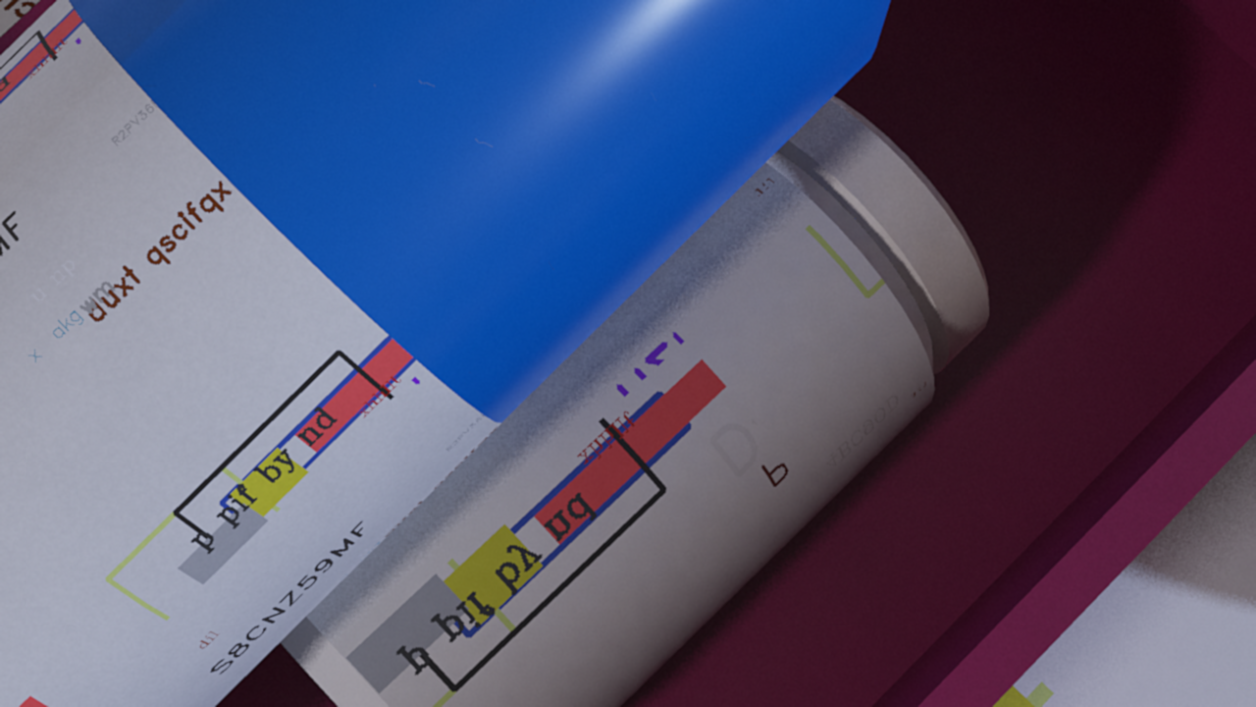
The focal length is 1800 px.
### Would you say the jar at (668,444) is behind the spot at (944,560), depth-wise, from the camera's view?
No

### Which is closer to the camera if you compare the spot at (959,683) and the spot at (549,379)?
The spot at (959,683)

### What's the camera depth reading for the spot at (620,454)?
29.7 cm

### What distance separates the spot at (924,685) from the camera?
26.7 cm

